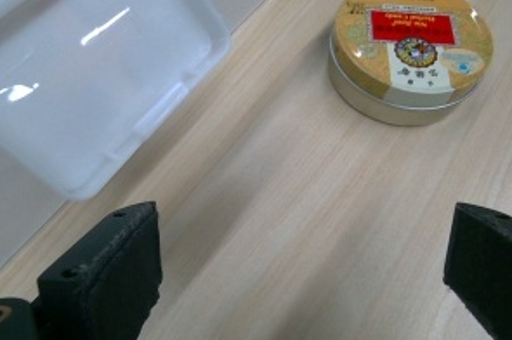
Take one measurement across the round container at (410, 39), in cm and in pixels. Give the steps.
Physical size ≈ 6.8 cm
Edge pixels: (330, 58), (490, 58)
Size in pixels = 490 − 330 = 160 px
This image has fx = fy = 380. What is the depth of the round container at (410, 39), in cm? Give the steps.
Depth = focal length × physical size / size in pixels = 380 × 6.8 / 160 = 16.1 cm
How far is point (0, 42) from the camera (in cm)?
8.4
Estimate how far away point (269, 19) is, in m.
0.198
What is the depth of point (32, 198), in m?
0.153
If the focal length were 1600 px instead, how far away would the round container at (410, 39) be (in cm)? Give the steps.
Depth = focal length × physical size / size in pixels = 1600 × 6.8 / 160 = 68.0 cm
